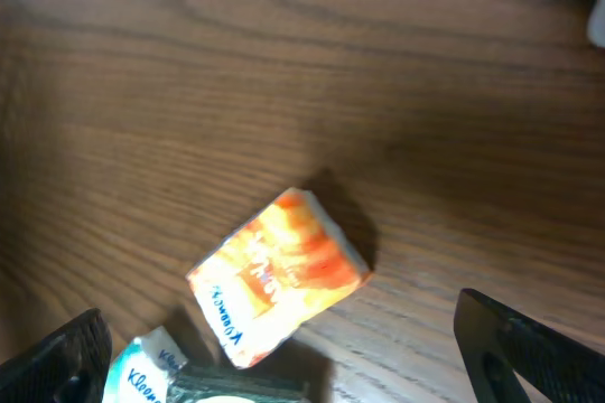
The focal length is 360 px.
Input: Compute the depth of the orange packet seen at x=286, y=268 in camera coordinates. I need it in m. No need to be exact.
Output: about 0.16 m
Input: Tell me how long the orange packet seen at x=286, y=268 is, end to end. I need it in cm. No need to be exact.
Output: about 8 cm
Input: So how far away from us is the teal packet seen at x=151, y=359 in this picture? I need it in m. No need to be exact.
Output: about 0.19 m
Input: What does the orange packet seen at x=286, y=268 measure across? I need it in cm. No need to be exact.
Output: about 5 cm
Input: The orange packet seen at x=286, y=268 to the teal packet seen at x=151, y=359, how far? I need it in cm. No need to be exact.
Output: about 9 cm
